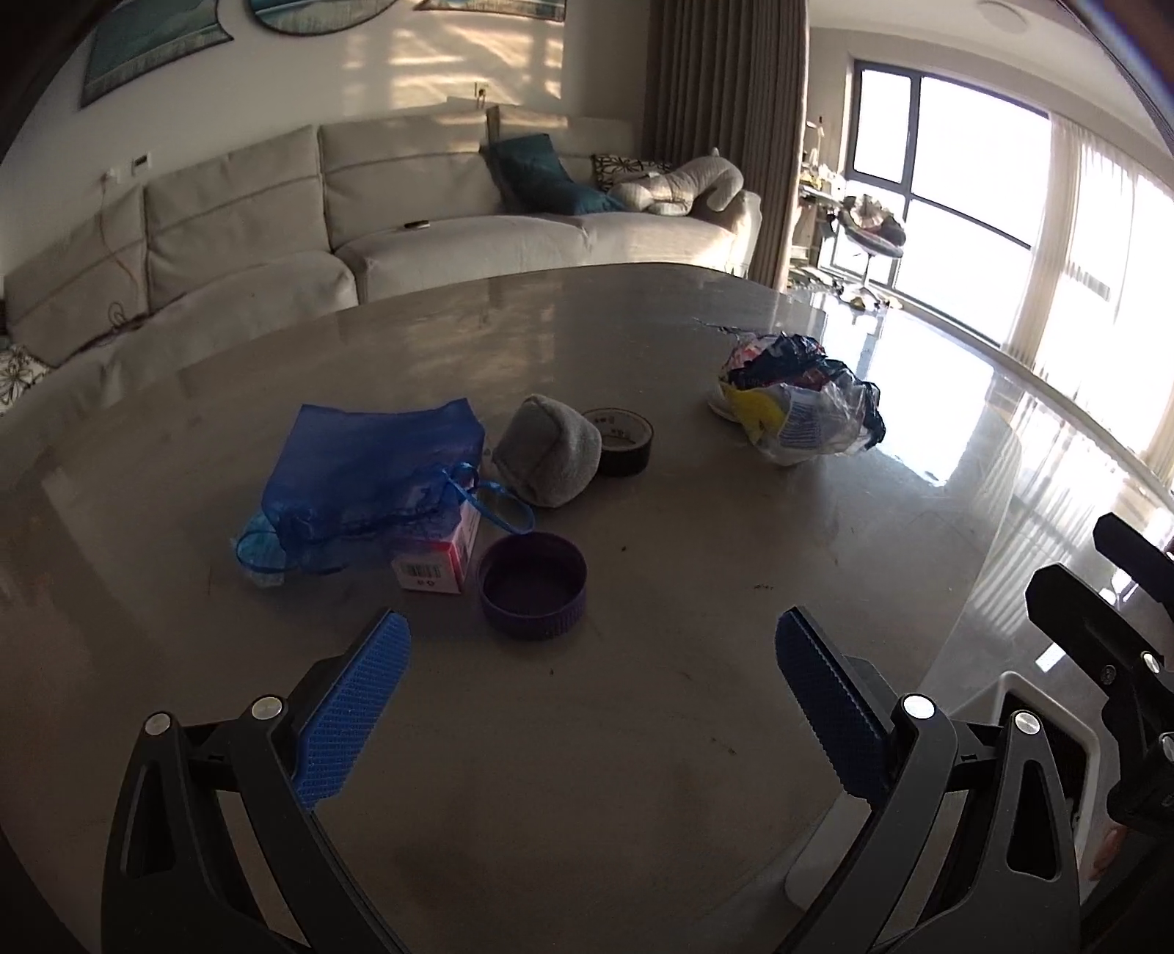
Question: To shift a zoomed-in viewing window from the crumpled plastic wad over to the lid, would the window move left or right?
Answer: left

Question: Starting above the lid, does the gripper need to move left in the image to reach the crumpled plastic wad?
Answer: no

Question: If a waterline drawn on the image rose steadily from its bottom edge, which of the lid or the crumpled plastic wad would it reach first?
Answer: the lid

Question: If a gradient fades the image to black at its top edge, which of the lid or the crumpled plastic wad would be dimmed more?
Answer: the crumpled plastic wad

